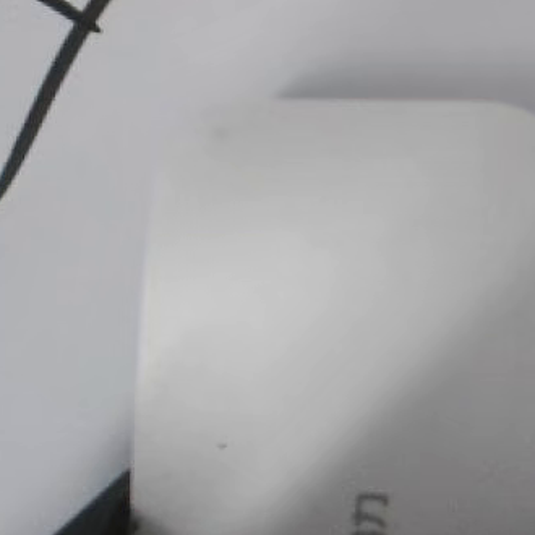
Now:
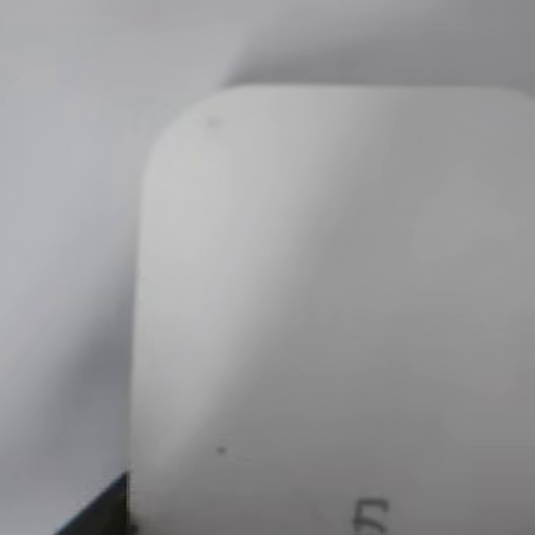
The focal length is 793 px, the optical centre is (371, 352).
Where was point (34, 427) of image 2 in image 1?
out of view
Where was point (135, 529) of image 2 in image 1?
on the gripper
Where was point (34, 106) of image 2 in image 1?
out of view
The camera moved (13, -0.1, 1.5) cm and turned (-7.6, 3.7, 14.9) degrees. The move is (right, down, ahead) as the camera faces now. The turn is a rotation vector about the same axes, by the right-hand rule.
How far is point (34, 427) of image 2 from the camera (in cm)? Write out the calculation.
In image 1: out of view, so can't triangulate
Depth ≈ 13.8 cm
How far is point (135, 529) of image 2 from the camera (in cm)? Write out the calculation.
In image 1: it moves with the camera, so can't triangulate
Depth ≈ 10.1 cm
